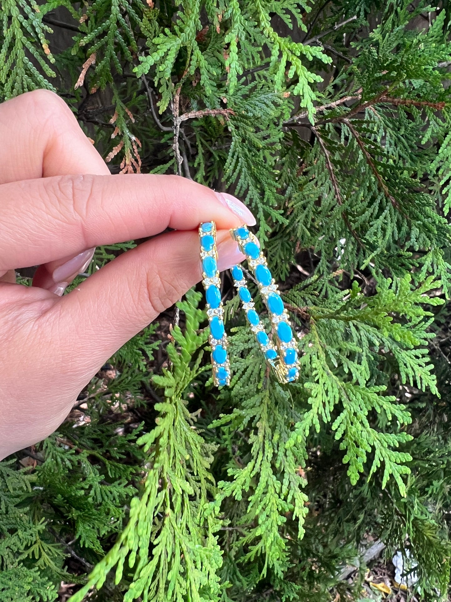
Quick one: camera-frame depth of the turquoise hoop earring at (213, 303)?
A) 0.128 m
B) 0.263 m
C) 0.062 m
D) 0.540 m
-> A
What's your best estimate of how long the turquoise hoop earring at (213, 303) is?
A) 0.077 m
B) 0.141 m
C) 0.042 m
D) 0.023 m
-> C
